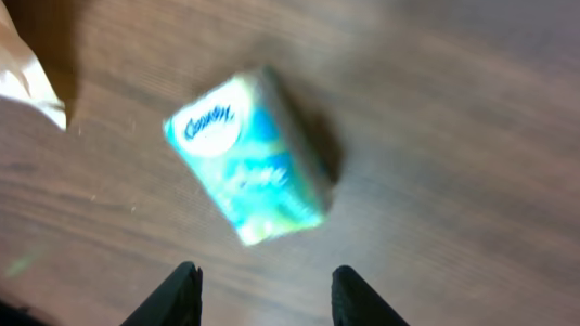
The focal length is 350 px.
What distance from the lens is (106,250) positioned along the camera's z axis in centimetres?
26.1

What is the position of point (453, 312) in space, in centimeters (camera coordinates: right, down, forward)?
(8.9, 8.1, 19.6)

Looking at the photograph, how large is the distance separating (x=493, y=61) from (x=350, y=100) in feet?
0.185

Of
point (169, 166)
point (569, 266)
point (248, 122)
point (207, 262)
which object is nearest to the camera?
point (248, 122)

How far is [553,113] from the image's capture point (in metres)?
0.138

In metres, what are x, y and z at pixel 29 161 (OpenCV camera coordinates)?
(-0.184, -0.001, 0.239)

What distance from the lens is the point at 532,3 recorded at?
0.124 m

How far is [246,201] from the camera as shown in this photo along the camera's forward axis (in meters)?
0.157

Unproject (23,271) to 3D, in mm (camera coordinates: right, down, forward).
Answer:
(-245, 100, 314)

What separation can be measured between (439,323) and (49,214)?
0.918ft

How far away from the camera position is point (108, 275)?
10.86 inches

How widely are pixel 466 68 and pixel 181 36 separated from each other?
12.6cm

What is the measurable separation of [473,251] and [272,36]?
0.140 m

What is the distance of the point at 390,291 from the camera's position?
0.662ft

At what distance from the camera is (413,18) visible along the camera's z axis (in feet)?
0.445

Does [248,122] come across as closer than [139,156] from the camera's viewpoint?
Yes

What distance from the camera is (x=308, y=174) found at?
0.519 feet

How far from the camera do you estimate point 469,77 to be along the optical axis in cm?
14.0

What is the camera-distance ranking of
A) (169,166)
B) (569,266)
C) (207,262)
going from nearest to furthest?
1. (569,266)
2. (169,166)
3. (207,262)

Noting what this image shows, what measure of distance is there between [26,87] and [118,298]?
0.644ft

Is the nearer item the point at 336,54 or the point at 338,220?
the point at 336,54

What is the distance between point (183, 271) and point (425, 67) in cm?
11.8

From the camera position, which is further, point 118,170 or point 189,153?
point 118,170
